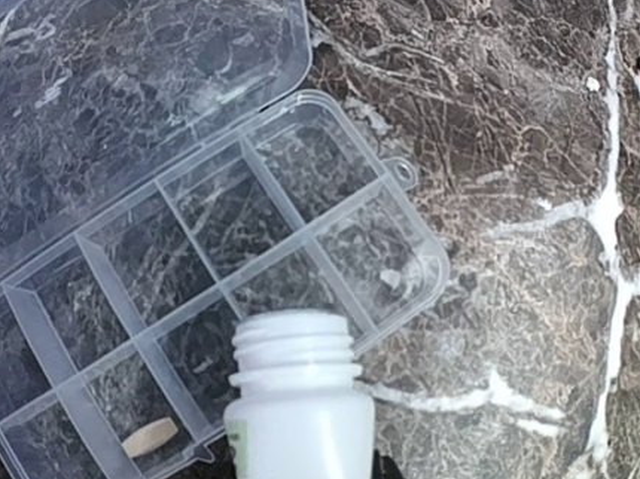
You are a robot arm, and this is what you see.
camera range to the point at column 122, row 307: 0.135 m
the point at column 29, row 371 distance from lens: 0.129 m
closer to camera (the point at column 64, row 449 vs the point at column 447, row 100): the point at column 64, row 449
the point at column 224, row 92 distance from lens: 0.149 m
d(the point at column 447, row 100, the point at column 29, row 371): 0.152 m
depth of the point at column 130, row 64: 0.149 m
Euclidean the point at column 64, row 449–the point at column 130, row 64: 0.120 m
